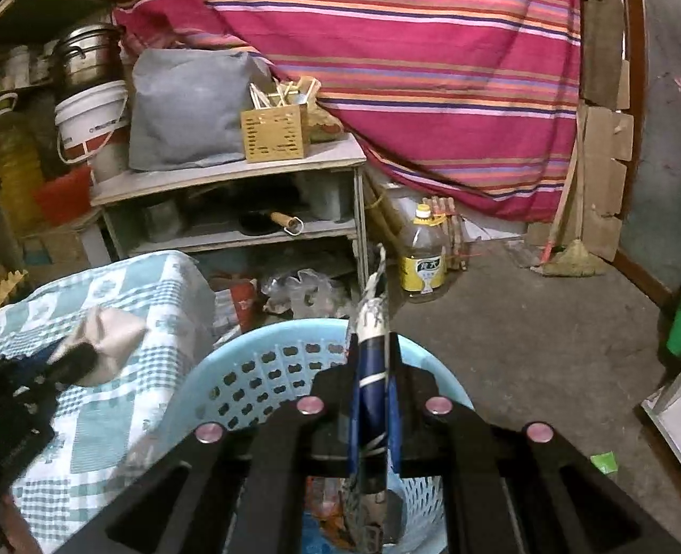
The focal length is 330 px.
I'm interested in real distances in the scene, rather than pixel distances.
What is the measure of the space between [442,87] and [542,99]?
17.14 inches

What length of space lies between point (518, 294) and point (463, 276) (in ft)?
0.753

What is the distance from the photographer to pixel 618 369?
0.714 m

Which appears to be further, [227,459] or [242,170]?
[242,170]

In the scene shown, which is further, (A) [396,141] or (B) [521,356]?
(A) [396,141]

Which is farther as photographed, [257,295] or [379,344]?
[257,295]

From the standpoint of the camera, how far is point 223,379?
0.287 metres

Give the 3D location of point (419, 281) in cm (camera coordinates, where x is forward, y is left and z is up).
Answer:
(106.6, -25.9, -1.5)

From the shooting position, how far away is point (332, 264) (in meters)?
1.042

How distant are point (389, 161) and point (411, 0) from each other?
1.965 feet

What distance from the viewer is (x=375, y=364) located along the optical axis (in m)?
0.101

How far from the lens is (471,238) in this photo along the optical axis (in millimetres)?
1377

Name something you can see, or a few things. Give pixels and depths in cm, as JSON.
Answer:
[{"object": "blue basket", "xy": [243, 381], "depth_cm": 30.7}, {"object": "snack wrapper", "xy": [371, 376], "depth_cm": 9.9}]

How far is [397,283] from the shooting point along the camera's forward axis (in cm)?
119.1

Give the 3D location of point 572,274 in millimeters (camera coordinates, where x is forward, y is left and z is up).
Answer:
(1113, -952, -3)

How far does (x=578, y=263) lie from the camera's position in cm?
111.4

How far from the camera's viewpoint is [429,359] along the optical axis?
26.8 cm

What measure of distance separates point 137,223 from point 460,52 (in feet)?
3.901
